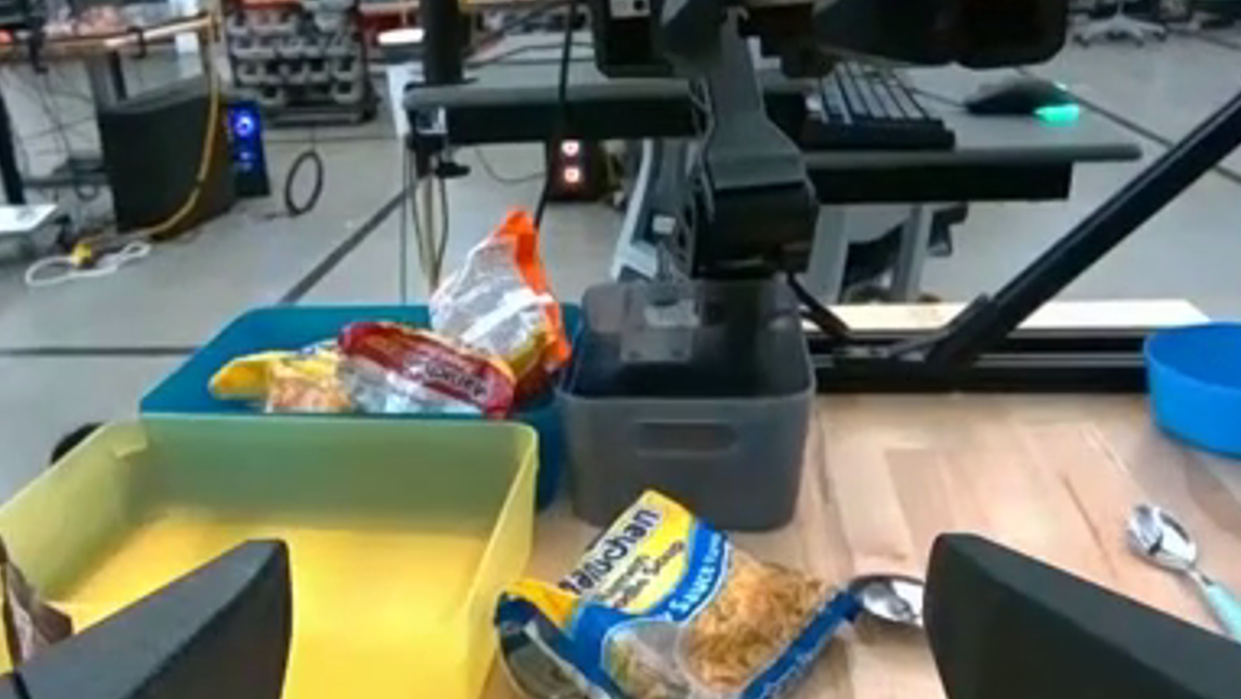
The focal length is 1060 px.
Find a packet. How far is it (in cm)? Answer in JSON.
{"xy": [690, 629], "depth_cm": 43.3}
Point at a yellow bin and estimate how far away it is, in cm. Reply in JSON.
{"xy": [394, 499], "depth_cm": 59.5}
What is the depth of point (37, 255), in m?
4.49
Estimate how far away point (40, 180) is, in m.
4.95
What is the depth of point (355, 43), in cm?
524.0
